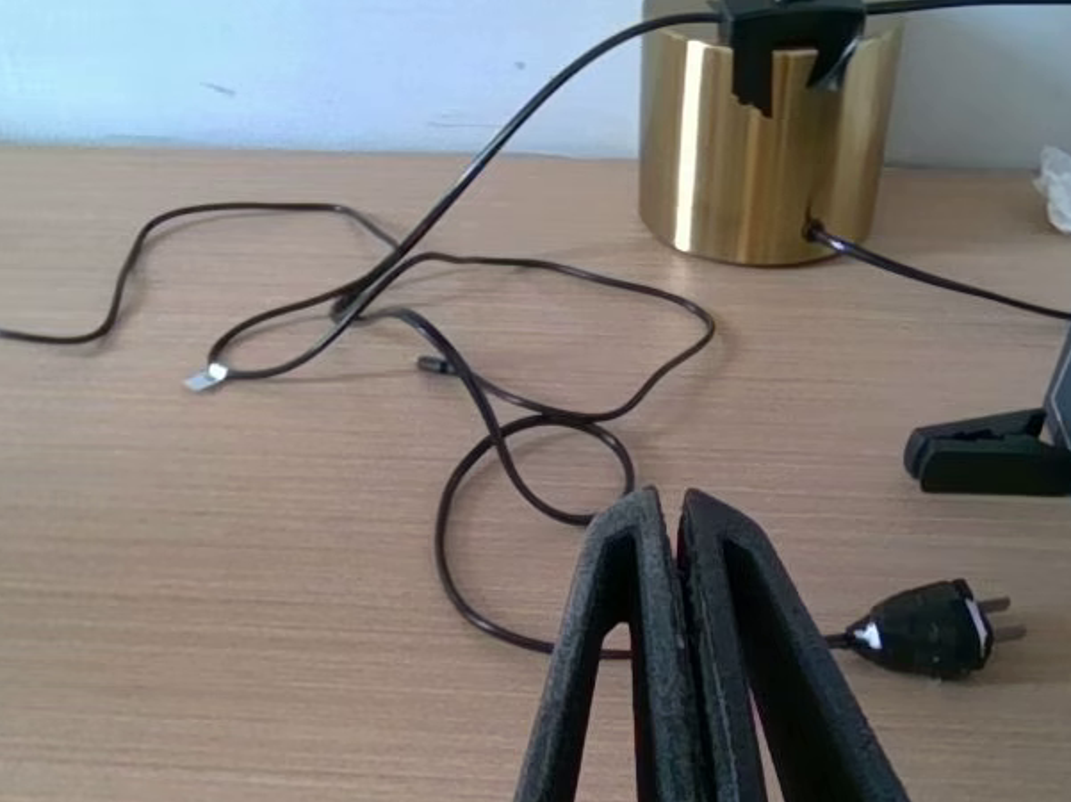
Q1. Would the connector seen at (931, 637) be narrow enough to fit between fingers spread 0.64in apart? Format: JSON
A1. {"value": false}

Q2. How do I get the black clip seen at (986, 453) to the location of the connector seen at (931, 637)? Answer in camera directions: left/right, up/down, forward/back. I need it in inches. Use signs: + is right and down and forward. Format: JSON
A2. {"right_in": -1.7, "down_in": 2.6, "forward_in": -2.7}

